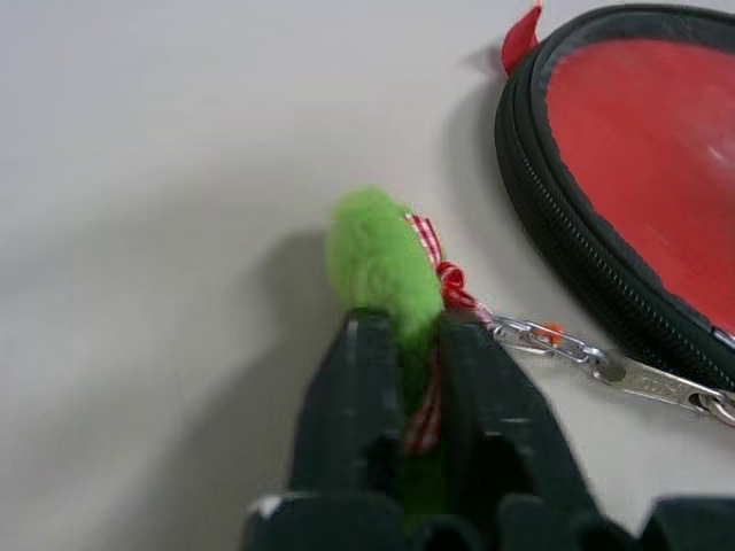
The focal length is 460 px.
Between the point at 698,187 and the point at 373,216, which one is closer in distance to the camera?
the point at 373,216

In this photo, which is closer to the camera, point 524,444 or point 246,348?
point 524,444

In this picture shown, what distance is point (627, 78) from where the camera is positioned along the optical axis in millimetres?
181

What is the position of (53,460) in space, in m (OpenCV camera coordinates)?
(-0.061, 0.036, 0.087)

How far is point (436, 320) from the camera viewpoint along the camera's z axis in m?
0.090

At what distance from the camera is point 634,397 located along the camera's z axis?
114mm

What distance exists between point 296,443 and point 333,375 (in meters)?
0.011

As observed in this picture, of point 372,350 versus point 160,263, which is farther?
point 160,263

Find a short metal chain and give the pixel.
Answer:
(596, 364)

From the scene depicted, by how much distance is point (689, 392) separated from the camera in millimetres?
107

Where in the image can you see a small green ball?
(379, 257)

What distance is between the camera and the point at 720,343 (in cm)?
10.5

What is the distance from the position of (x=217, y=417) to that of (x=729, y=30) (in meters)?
0.258

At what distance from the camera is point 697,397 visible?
109 millimetres

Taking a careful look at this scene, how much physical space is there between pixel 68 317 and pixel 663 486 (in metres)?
0.142

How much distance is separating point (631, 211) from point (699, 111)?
2.93 inches

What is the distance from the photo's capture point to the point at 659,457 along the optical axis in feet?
0.351

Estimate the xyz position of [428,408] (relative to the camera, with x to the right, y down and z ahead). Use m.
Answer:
(0.011, 0.024, 0.084)

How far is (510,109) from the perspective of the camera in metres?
0.151
